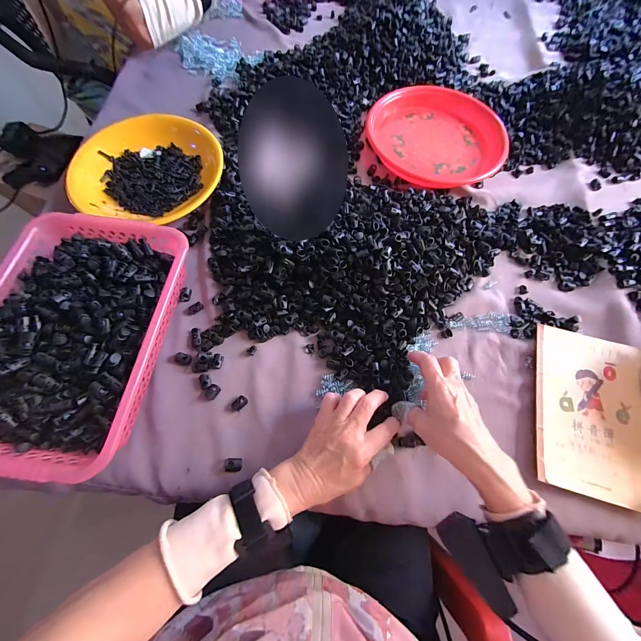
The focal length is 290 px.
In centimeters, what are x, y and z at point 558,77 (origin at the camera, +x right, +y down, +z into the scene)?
(49.2, -50.2, 59.0)

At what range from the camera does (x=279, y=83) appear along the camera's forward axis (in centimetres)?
54.5

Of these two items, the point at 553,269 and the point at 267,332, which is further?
the point at 553,269

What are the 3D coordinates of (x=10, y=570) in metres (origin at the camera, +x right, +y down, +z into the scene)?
(-1.148, 0.926, 1.058)

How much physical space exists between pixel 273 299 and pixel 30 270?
309 mm

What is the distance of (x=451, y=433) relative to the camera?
279mm

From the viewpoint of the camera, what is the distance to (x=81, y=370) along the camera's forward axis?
1.033 ft

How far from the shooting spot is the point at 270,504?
0.901 ft

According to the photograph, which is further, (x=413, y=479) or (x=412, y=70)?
(x=412, y=70)

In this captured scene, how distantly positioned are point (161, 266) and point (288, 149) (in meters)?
0.332

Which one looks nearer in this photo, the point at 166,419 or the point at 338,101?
the point at 166,419

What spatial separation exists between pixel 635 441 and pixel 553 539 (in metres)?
0.261

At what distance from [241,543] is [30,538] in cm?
148.4

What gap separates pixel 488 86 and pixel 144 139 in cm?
70.4

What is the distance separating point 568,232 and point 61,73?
1.206 m

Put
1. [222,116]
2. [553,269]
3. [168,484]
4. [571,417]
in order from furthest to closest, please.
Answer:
[222,116], [553,269], [571,417], [168,484]

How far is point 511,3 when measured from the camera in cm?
74.4

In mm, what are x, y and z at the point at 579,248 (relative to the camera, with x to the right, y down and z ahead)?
(410, -114, 453)

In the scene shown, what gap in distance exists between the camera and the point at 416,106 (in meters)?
0.570

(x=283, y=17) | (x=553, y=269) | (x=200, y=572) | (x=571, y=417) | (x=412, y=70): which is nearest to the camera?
(x=200, y=572)

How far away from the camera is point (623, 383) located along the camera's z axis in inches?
15.18

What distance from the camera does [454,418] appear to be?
28.2cm

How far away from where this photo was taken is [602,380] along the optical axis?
391mm
